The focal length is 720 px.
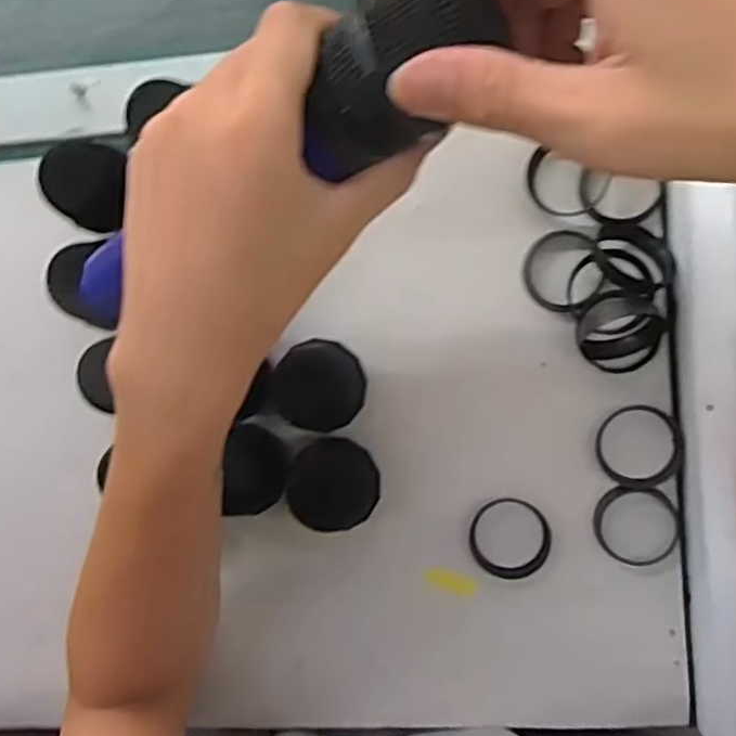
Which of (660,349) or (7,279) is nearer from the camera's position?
(660,349)

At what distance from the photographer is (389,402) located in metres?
0.41

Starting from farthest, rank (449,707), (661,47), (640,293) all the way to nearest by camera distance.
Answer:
(449,707) → (640,293) → (661,47)

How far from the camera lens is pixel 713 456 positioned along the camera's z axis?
0.35 metres

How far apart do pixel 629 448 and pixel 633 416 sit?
0.056ft

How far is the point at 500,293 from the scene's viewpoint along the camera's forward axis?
0.40 m

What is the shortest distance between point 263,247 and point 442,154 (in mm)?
192

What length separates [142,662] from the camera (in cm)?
33.1

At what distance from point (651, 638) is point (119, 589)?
279 millimetres

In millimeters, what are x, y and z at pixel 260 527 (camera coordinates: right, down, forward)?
(-62, 92, 414)

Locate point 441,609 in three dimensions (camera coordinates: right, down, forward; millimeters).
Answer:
(42, 138, 407)

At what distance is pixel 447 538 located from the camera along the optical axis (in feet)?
1.32

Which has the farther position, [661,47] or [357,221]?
[357,221]

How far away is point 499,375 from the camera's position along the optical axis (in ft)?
1.31

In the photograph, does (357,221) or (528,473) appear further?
(528,473)

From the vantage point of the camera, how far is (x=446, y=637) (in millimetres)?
408

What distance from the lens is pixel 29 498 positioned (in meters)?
0.49

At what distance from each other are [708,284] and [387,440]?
0.599 ft

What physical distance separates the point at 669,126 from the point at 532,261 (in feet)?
0.66

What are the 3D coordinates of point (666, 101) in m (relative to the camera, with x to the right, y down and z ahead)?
(0.078, -0.070, 0.189)

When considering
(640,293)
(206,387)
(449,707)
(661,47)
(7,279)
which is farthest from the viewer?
(7,279)

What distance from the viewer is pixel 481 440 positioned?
1.323ft

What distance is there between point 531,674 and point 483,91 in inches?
12.65
